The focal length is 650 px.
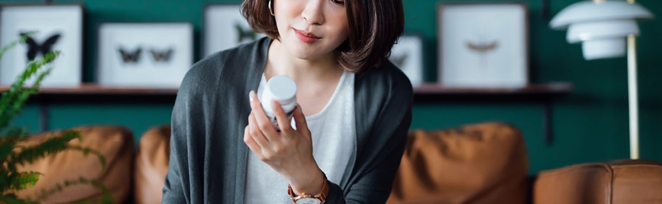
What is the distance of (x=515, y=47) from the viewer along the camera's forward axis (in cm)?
258

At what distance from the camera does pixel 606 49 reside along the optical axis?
7.40ft

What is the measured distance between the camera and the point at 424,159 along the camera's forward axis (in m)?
2.01

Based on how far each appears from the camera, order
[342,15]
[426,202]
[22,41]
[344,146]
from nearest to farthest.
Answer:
[22,41]
[342,15]
[344,146]
[426,202]

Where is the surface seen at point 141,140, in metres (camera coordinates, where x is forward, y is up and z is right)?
(2.00, -0.12, -0.58)

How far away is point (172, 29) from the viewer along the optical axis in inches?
101

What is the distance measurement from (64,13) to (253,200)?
5.47 ft

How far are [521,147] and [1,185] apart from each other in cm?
169

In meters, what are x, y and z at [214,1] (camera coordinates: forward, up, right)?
(2.58, 0.39, -0.46)

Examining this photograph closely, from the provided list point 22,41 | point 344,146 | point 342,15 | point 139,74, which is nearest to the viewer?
point 22,41

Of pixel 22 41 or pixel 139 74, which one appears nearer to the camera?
pixel 22 41

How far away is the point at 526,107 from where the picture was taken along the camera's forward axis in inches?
105

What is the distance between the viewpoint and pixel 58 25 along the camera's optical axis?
2.53 metres

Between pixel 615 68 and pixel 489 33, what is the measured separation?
560 millimetres

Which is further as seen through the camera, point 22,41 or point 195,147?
point 195,147

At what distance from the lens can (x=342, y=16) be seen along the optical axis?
3.40 feet

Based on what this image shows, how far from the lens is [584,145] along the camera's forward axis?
2684mm

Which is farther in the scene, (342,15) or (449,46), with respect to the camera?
(449,46)

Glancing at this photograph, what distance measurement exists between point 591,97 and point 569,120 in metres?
0.13

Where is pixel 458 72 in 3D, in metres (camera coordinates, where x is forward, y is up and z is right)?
(2.58, 0.12, 0.50)

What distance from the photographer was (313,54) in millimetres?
1045

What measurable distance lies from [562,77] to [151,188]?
5.51 feet

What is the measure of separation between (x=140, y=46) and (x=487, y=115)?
4.63ft
